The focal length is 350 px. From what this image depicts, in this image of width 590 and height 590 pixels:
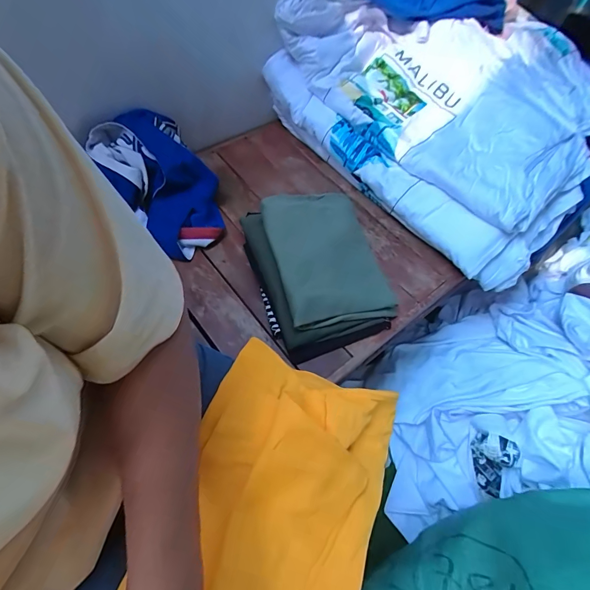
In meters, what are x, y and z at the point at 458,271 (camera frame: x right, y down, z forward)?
(0.304, -0.044, 0.650)

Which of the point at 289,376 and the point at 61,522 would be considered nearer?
the point at 61,522

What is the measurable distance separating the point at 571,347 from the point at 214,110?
999 millimetres

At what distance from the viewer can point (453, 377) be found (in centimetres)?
78.5

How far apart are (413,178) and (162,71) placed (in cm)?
75.8

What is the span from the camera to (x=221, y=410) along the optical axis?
0.357 m

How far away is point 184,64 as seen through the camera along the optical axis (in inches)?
35.99

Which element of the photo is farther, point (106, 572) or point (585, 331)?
point (585, 331)

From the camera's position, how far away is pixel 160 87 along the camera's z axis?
97.6cm

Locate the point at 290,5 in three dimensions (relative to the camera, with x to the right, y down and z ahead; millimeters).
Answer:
(-8, -539, 649)

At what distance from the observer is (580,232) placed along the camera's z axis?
981 mm

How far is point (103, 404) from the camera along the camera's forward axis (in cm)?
22.9

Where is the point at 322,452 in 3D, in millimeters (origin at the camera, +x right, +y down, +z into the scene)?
(28, 157, 347)

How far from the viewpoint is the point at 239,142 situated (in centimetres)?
78.5

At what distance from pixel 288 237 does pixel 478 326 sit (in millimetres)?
526

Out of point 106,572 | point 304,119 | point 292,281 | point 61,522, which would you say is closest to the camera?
point 61,522

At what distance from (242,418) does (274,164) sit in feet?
1.891

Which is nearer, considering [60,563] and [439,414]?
[60,563]

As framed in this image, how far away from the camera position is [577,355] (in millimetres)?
699

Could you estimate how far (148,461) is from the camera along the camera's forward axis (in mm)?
228

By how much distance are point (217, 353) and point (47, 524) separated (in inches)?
9.14

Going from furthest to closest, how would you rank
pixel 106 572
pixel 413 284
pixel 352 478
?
pixel 413 284, pixel 352 478, pixel 106 572

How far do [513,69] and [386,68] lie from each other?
0.821ft
